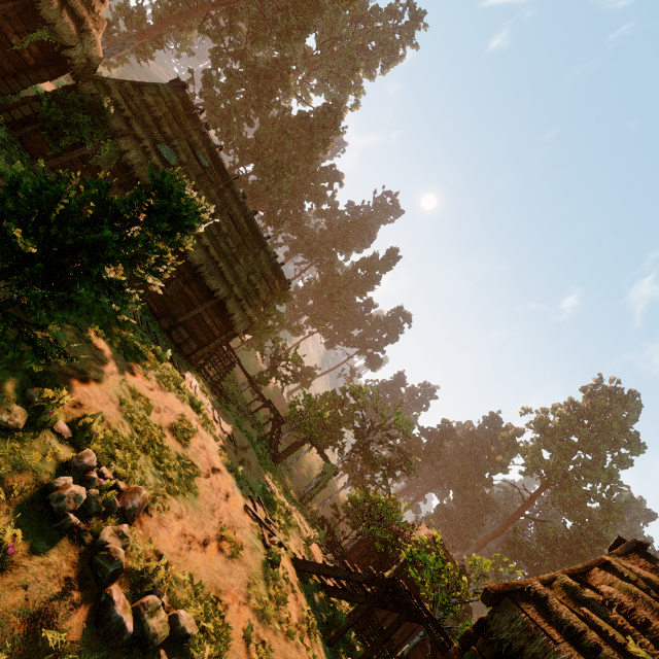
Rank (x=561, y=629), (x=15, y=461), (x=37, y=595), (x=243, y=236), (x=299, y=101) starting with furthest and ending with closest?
(x=299, y=101) > (x=243, y=236) > (x=561, y=629) > (x=15, y=461) > (x=37, y=595)

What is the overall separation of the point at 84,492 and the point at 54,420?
1.22 m

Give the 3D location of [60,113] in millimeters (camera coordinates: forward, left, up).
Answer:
(11641, 9513, 7621)

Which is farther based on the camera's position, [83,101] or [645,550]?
[83,101]

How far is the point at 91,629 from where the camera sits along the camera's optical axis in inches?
147

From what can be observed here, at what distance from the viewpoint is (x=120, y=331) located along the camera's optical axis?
9562mm

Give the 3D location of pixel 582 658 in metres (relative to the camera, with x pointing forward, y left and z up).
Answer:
(5.14, -3.94, -5.13)

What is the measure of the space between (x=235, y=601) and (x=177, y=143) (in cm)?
1852

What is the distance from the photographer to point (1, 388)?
14.7 feet

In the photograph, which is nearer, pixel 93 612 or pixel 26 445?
pixel 93 612

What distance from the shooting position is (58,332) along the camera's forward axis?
677 centimetres

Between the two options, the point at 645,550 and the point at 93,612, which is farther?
the point at 645,550

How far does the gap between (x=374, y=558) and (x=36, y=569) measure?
2201cm

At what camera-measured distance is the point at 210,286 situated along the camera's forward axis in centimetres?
1675

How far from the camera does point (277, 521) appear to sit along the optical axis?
1190cm

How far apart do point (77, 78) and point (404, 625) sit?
30.6 meters

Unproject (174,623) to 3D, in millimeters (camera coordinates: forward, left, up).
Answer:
(4652, 2188, -4151)

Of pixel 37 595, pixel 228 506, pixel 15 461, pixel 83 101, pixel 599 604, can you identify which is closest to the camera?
pixel 37 595

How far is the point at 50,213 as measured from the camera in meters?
3.09

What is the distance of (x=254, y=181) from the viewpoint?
4394 centimetres

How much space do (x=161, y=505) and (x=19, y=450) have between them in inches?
105

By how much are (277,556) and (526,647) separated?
5501mm

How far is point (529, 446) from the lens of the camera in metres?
55.3
